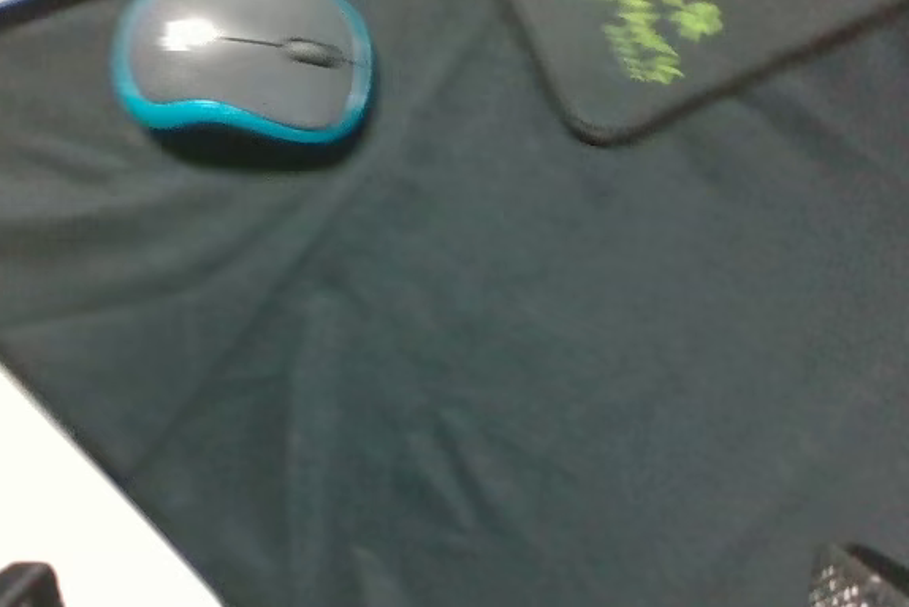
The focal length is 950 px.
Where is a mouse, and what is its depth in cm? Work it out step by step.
Location: (273, 65)
Edges: (113, 68), (372, 68)
Apparent size = 372 − 113 = 259 px
Physical size ≈ 9.9 cm
Distance = focal length × physical size / apparent size = 950 × 9.9 / 259 = 36.3 cm
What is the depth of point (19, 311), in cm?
39.1
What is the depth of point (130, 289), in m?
0.387
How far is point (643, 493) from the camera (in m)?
0.357
